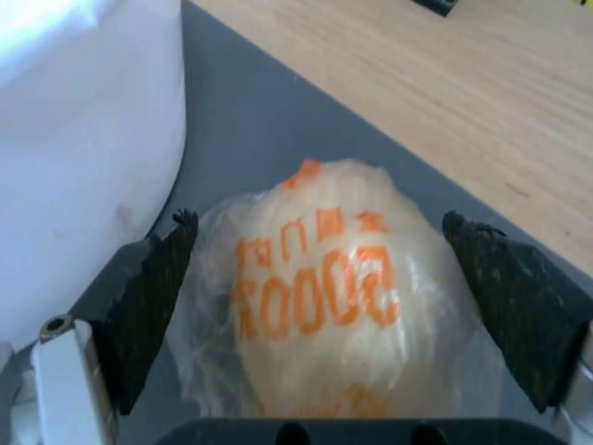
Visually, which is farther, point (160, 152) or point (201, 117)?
point (201, 117)

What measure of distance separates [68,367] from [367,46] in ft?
0.744

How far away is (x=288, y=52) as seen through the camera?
216 mm

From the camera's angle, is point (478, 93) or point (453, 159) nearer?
point (453, 159)

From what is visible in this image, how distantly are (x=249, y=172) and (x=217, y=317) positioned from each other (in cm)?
6.7

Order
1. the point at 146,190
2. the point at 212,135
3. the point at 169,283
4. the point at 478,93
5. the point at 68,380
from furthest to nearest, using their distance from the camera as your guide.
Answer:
the point at 478,93, the point at 212,135, the point at 146,190, the point at 169,283, the point at 68,380

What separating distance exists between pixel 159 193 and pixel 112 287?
70 millimetres

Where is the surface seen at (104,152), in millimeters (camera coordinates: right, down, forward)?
(-67, -18, 103)

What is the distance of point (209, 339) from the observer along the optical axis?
116 millimetres

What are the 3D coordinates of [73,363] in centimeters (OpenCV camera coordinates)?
(-4.7, 2.2, 6.3)

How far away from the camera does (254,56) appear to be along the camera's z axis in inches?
8.27

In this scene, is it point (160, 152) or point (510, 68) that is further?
point (510, 68)

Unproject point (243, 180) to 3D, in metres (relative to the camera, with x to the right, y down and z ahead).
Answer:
(-0.029, -0.017, 0.161)

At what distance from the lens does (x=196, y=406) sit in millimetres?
113

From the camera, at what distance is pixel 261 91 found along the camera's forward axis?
0.194 meters

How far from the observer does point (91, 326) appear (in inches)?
2.81

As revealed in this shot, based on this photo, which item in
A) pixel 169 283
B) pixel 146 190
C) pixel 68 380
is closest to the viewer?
pixel 68 380

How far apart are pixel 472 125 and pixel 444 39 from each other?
7.8 cm

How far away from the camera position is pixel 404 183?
0.165 meters

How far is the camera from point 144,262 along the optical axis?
8.9 cm

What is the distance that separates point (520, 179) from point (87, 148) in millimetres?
210

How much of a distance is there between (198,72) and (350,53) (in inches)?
4.26

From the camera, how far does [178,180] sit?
0.523ft
